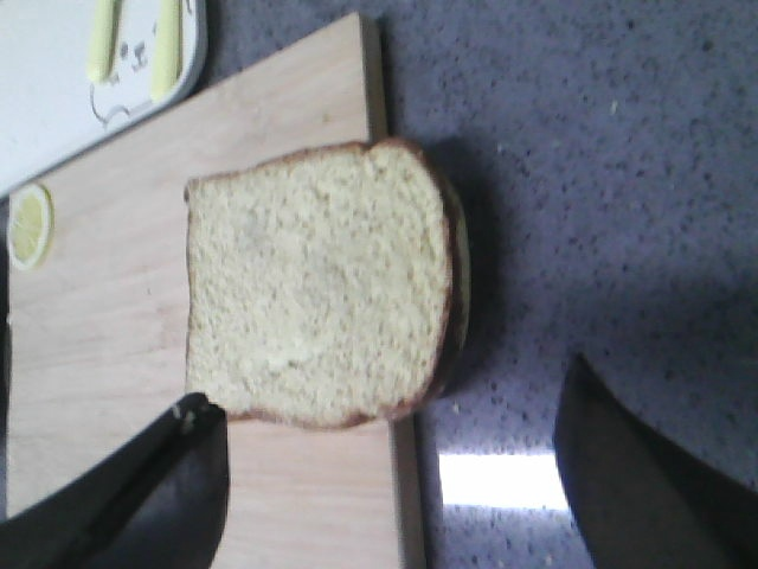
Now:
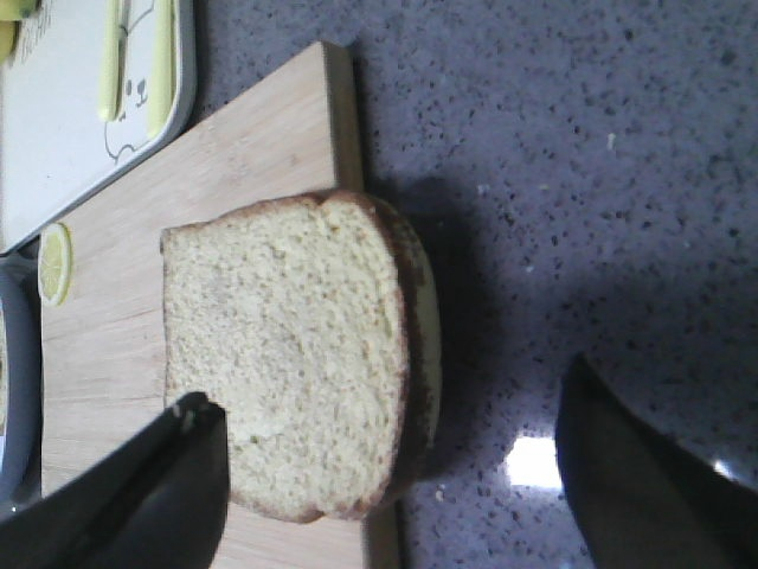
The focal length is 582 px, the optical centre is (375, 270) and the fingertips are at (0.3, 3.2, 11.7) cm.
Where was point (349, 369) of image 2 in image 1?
[395, 290]
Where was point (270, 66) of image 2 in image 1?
[290, 36]
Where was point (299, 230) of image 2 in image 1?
[344, 173]
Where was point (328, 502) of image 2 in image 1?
[372, 404]
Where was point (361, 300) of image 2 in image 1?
[407, 230]
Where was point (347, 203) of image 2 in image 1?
[396, 147]
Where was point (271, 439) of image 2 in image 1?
[312, 359]
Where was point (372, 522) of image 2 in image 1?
[399, 432]
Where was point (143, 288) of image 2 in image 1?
[147, 244]
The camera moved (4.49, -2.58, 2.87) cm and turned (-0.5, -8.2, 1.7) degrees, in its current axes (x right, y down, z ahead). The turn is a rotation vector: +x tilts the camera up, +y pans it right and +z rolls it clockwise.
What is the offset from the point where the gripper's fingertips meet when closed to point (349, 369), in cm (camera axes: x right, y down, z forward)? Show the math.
Match in image 1: (395, 290)
Lens distortion: small
Corrected for the turn = (395, 290) rotated by (0.5, 8.2, -1.7) degrees = (480, 283)
Shift in x = 480 − 349 = 131 px
Pixels from centre = 480 − 375 = 105 px
Depth = (focal length × move right − pixels from centre × move ahead) ÷ shift = (582 × 4.49 − 105 × 2.87) ÷ 131 = (2613.18 − 301.35) ÷ 131 = 2311.83 ÷ 131 = 17.6 cm
Right of the camera = (x − centre x) × depth ÷ focal length = (349 − 375) × 17.6 ÷ 582 = -0.8 cm
Down from the camera = (y − centre y) × depth ÷ focal length = (369 − 270) × 17.6 ÷ 582 = 3.0 cm
Offset = (right, down, depth) − fingertips = (-0.8, 3.0, 17.6) − (0.3, 3.2, 11.7) = (-1.1, -0.2, 5.9) cm
Between the fingers? no
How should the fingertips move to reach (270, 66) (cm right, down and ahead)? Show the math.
Match in image 1: (290, 36)
Lens distortion: small
Corrected for the turn = (290, 36) rotated by (0.5, 8.2, -1.7) degrees = (367, 34)
Shift in x = 367 − 270 = 97 px
Pixels from centre = 367 − 375 = -8 px
Depth = (focal length × move right − pixels from centre × move ahead) ÷ shift = (582 × 4.49 − (-8) × 2.87) ÷ 97 = (2613.18 − (-22.96)) ÷ 97 = 2636.14 ÷ 97 = 27.2 cm
Right of the camera = (x − centre x) × depth ÷ focal length = (270 − 375) × 27.2 ÷ 582 = -4.9 cm
Down from the camera = (y − centre y) × depth ÷ focal length = (66 − 270) × 27.2 ÷ 582 = -9.5 cm
Offset = (right, down, depth) − fingertips = (-4.9, -9.5, 27.2) − (0.3, 3.2, 11.7) = (-5.2, -12.7, 15.5) cm
Between the fingers? no
